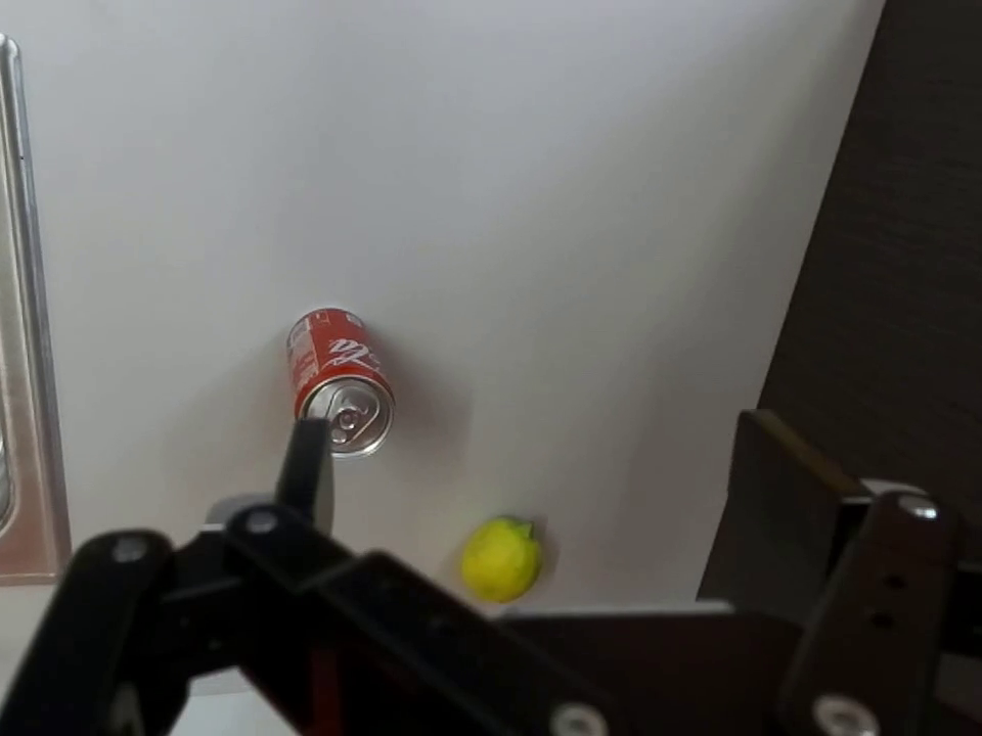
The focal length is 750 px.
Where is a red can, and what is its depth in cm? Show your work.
Position in the image: (336, 353)
Endpoints: (291, 388), (386, 376)
Size in pixels = √((386 − 291)² + (388 − 376)²) = 96 px
Physical size ≈ 5.4 cm
Depth = focal length × physical size / size in pixels = 750 × 5.4 / 96 = 42.2 cm
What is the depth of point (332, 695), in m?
0.100
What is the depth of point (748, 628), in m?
0.093
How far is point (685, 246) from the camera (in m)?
0.512
